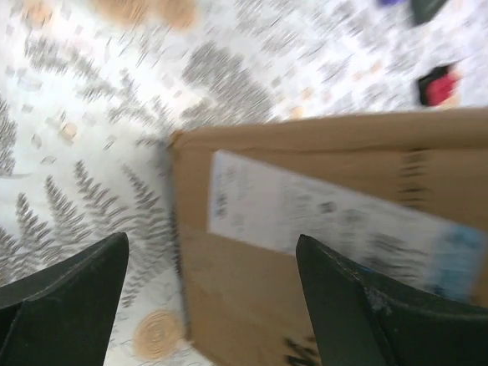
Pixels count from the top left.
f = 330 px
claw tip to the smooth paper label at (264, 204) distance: 1.3 inches
